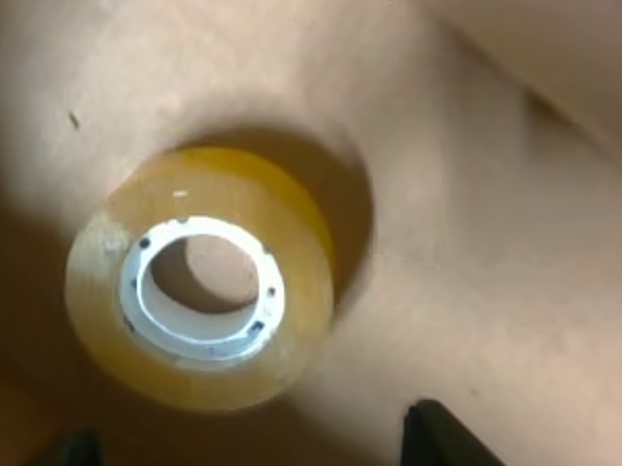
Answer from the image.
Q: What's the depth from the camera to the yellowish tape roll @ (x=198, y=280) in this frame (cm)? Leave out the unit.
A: 15.5
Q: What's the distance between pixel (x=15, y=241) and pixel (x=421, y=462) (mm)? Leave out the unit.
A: 113
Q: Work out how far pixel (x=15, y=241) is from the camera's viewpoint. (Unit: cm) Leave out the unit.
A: 15.4
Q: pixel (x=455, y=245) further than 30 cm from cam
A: no
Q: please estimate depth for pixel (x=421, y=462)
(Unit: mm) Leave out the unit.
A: 84
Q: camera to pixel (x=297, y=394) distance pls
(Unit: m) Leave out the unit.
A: 0.166
